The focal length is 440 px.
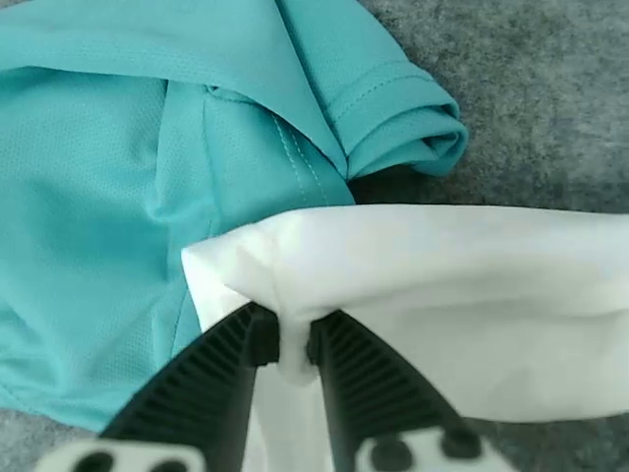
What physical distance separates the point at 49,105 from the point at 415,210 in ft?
0.429

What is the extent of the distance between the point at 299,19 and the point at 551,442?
17.7 centimetres

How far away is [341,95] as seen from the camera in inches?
5.96

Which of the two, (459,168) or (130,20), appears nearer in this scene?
(130,20)

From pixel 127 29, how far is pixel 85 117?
3.6 cm

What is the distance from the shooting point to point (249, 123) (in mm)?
143

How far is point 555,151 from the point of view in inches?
6.80

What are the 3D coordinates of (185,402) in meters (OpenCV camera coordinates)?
(-0.026, 0.033, 0.090)

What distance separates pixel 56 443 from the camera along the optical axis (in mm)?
181

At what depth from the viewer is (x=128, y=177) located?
160 mm

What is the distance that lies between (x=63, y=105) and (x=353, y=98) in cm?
10.1

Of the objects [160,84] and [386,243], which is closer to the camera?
[386,243]

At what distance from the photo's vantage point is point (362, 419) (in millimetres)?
86

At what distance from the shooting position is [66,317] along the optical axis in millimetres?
165

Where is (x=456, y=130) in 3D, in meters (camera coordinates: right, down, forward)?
(0.047, -0.035, 0.145)

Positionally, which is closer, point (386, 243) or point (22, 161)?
point (386, 243)

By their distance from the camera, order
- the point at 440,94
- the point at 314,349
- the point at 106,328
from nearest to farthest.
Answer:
the point at 314,349, the point at 440,94, the point at 106,328

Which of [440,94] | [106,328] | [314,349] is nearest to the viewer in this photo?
[314,349]

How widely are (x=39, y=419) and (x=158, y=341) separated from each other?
68 millimetres

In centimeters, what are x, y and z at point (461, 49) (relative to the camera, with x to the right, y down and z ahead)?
(5.9, -7.5, 17.8)

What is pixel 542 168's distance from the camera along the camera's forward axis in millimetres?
173

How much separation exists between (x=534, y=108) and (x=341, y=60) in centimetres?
8.0

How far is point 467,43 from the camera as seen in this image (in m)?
0.178
